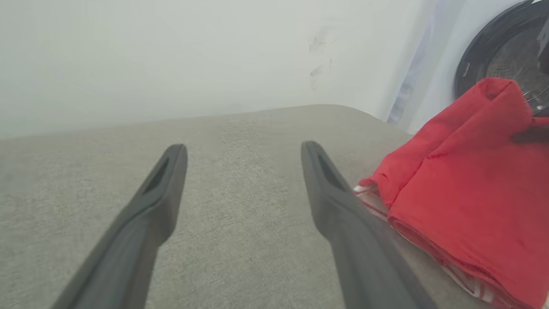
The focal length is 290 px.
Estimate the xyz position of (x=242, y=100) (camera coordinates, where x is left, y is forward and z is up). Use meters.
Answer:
(0.078, 0.715, 0.137)

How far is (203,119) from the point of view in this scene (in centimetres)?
45.6

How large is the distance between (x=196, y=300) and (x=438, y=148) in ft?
0.992

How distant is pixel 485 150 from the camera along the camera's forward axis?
0.326m

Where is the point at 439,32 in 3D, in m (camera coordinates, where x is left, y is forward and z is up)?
(-0.595, 1.028, 0.441)

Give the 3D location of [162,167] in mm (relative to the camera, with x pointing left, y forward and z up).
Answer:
(35, 91, -4)

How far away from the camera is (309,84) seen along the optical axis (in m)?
0.831

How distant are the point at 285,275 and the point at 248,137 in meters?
0.226

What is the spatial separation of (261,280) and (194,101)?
0.492 m

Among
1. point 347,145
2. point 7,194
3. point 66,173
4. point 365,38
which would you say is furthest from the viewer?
point 365,38

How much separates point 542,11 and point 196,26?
106.4 centimetres

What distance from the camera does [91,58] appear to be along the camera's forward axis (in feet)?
1.541

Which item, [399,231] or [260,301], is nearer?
[260,301]

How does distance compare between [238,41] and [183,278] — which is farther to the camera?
[238,41]

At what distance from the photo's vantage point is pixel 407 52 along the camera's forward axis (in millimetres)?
1067

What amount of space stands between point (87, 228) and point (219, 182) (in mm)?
129

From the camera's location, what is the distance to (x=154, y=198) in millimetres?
80

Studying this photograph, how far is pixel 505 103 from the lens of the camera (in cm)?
30.0

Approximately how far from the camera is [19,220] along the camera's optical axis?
0.718 ft

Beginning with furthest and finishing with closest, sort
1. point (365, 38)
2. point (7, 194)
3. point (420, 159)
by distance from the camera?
point (365, 38), point (420, 159), point (7, 194)

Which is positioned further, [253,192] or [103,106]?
[103,106]

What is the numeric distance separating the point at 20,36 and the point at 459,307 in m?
0.636

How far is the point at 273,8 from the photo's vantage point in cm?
63.4
